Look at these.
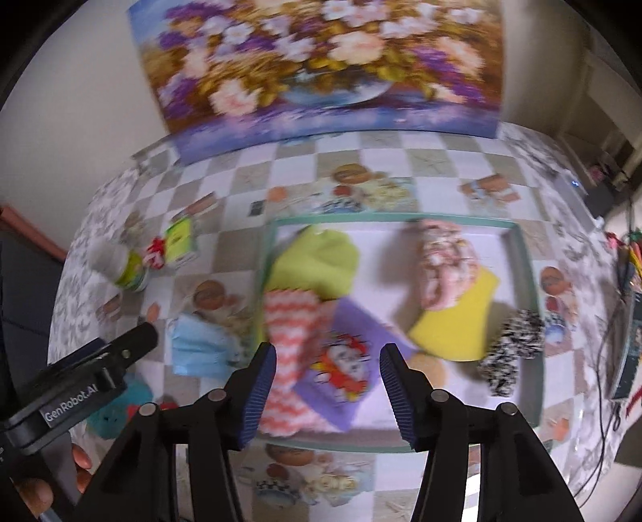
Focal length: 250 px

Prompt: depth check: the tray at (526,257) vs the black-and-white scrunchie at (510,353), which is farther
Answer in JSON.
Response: {"result": "tray"}

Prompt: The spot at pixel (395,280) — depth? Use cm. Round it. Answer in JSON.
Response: {"result_cm": 25}

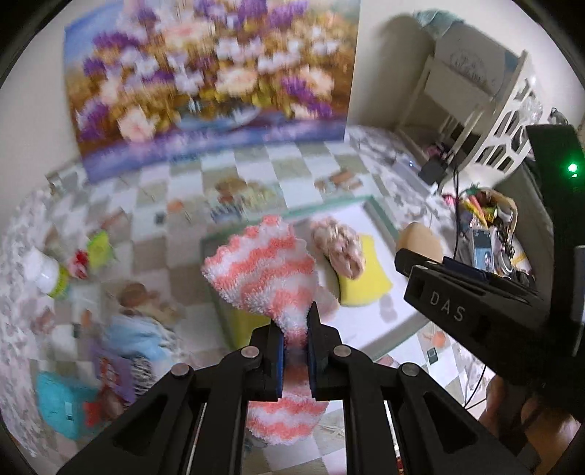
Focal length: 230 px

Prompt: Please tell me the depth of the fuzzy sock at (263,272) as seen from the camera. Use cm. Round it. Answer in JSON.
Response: {"result_cm": 11}

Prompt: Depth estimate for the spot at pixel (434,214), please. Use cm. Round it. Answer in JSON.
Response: {"result_cm": 42}

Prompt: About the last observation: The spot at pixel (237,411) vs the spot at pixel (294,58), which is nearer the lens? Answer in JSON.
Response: {"result": "spot at pixel (237,411)"}

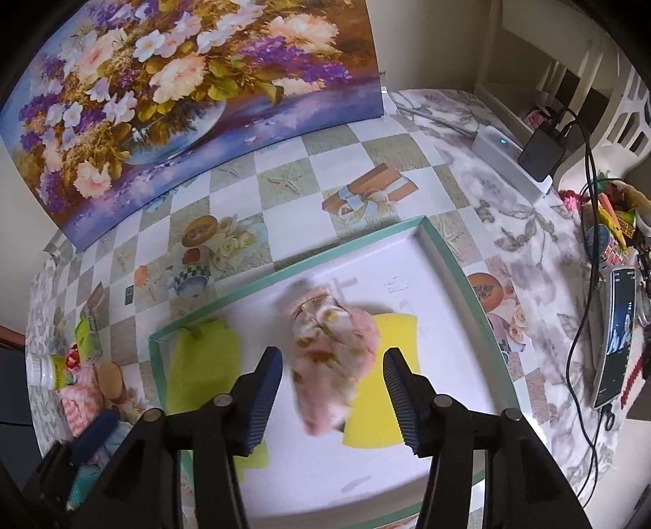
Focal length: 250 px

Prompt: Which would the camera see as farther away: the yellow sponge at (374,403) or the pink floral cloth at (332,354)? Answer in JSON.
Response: {"result": "yellow sponge"}

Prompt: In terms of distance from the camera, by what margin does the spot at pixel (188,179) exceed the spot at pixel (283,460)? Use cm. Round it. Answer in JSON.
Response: {"result_cm": 12}

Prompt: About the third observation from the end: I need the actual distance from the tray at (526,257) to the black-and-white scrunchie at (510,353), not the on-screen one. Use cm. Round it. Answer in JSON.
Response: {"result_cm": 12}

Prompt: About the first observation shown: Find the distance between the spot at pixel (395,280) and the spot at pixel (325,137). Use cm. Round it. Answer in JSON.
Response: {"result_cm": 26}

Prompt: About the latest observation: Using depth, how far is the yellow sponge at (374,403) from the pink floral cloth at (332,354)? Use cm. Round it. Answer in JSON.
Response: {"result_cm": 6}

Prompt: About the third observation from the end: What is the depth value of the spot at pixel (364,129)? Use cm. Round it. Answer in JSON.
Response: {"result_cm": 34}

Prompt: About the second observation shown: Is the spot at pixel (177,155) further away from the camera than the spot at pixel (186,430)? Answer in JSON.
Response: {"result": true}

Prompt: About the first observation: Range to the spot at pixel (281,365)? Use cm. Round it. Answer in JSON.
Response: {"result_cm": 21}

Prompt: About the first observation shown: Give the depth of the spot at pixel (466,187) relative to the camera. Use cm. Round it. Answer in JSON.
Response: {"result_cm": 28}

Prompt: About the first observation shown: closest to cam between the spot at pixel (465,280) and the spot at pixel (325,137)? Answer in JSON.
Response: {"result": "spot at pixel (465,280)"}

